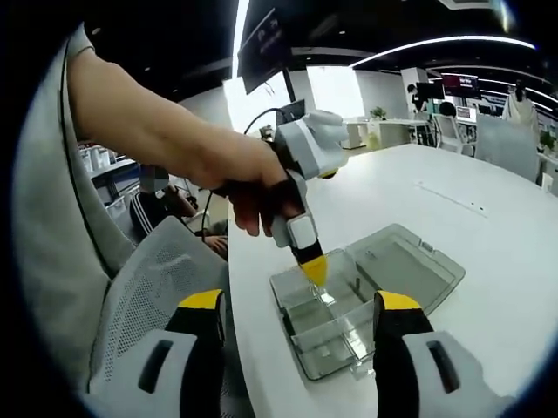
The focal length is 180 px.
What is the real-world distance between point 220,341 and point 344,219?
0.391 meters

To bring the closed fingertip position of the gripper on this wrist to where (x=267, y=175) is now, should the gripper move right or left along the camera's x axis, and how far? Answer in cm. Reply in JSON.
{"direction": "left", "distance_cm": 3.5}

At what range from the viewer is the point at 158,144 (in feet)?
0.420

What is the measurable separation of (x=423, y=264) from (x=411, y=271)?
2.8 centimetres

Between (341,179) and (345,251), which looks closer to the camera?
(345,251)

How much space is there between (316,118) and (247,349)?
29.6cm

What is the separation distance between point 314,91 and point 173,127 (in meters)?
4.970

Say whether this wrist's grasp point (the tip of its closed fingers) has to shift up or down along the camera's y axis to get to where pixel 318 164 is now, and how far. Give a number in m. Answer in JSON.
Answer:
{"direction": "up", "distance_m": 0.101}

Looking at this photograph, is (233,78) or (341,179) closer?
(341,179)

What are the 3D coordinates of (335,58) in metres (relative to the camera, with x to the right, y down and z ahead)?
(1.054, -3.906, 3.382)

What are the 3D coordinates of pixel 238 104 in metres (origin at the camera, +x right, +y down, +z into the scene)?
(-1.268, -2.458, 3.569)

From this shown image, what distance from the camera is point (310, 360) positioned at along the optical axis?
16.6cm

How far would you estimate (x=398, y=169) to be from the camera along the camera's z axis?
0.636 m

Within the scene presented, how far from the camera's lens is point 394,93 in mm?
4145

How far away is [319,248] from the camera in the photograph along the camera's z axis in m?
0.186

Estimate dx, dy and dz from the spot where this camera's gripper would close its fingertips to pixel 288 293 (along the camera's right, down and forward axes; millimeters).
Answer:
(-20, 72, 141)

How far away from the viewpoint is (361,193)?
20.58 inches

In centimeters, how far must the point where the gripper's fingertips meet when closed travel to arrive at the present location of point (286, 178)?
9.7

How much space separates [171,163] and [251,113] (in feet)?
13.938

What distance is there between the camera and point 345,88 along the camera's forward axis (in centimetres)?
403.2

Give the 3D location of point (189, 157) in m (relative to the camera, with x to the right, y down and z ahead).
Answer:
(-0.096, -0.051, 0.145)

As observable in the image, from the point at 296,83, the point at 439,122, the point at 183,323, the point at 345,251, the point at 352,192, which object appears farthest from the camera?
the point at 296,83

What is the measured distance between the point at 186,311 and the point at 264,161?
0.136m

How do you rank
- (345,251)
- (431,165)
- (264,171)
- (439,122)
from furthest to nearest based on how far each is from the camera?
(439,122), (431,165), (345,251), (264,171)

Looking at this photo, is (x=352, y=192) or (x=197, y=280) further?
(x=352, y=192)

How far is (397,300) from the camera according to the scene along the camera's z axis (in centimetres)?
8.3

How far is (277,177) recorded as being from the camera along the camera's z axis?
0.544ft
